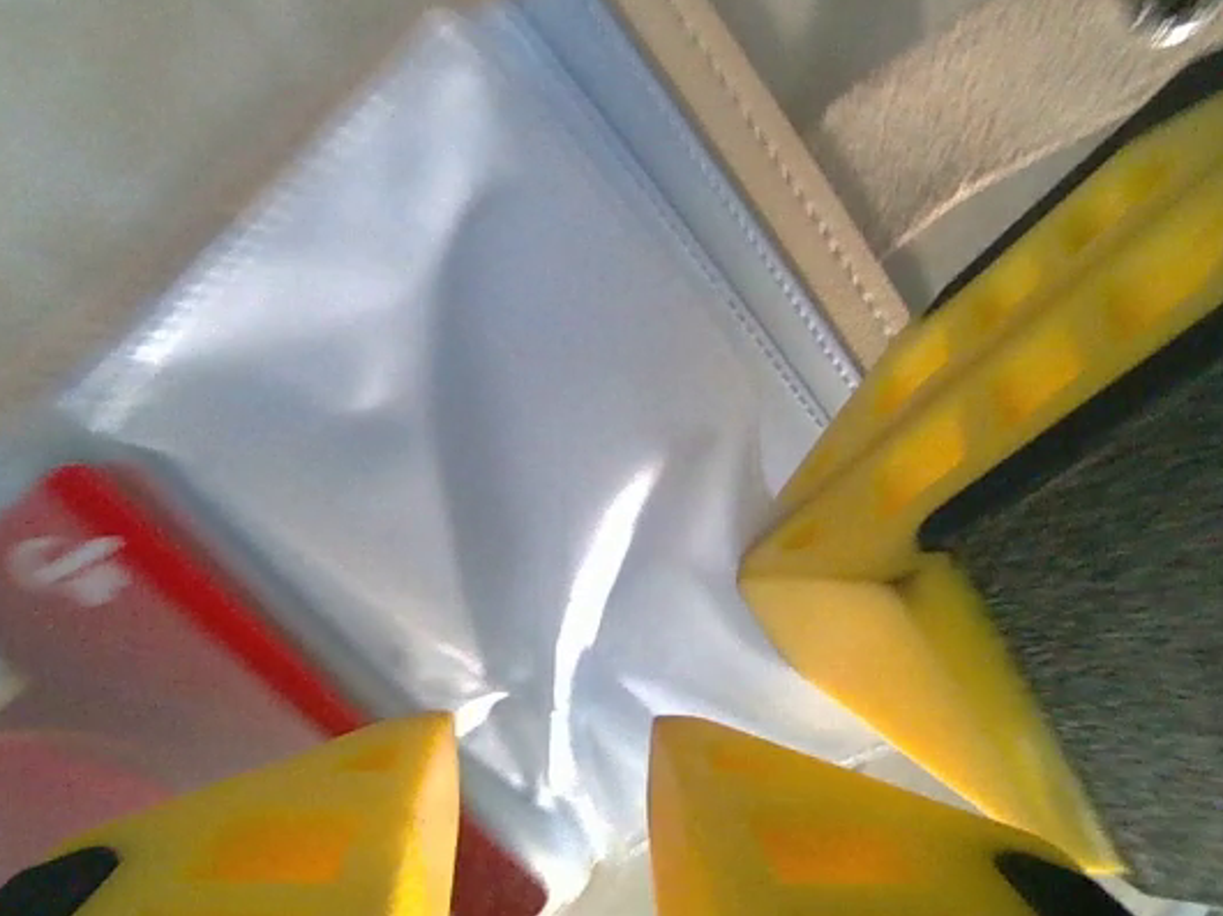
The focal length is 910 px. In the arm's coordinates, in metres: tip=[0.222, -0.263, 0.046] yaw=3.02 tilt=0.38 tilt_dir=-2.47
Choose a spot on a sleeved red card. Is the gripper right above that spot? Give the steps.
Sleeved red card: at (31, 654)
Where the gripper would land: (491, 643)
Gap right in the picture: about -0.058 m
Gap up in the picture: about 0.002 m
Picture right, in the arm's axes = (cos(yaw), sin(yaw)) = (cos(3.02), sin(3.02)) = (-0.993, 0.121)
Picture up, in the arm's axes = (-sin(yaw), cos(yaw)) = (-0.121, -0.993)
Move = gap right * picture right + gap up * picture up = -0.058 * (-0.993, 0.121) + 0.002 * (-0.121, -0.993) = (0.057, -0.009) m
Target = tip + move = (0.222, -0.263) + (0.057, -0.009) = (0.279, -0.272) m
Length of the move = sqrt(0.057^2 + (-0.009)^2) = 0.058 m
Lined up (within 0.02 m)? 0.058 >= 0.02, so no
